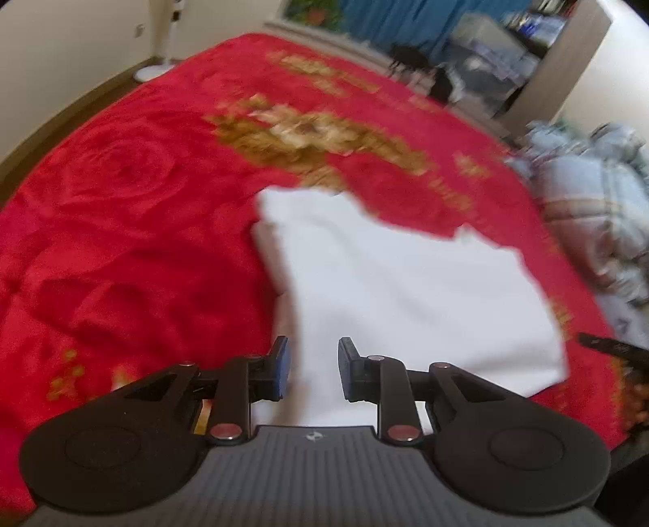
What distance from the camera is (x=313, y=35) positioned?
5.106 feet

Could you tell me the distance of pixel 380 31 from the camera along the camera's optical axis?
75.15 inches

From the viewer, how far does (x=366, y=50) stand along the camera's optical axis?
1.706 metres

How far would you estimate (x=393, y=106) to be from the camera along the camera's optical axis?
939 mm

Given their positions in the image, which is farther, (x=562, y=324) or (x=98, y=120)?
(x=562, y=324)

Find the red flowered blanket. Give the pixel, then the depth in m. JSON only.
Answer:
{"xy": [142, 243], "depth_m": 0.247}

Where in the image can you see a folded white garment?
(406, 292)

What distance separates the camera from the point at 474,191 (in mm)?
713

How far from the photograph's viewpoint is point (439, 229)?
0.484 m

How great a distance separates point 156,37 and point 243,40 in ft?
3.609

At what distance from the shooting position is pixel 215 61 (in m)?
0.653

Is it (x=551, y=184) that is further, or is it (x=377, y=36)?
(x=377, y=36)

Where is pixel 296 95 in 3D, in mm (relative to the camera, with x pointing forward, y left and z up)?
(646, 53, 428)

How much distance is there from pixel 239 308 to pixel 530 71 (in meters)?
2.779

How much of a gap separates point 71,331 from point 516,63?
284.7 cm

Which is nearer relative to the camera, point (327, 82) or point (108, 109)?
point (108, 109)

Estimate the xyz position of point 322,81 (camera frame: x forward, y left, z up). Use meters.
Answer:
(0.822, -0.015, 0.600)

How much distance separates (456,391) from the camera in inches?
3.01

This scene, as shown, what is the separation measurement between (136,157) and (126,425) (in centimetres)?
36.5
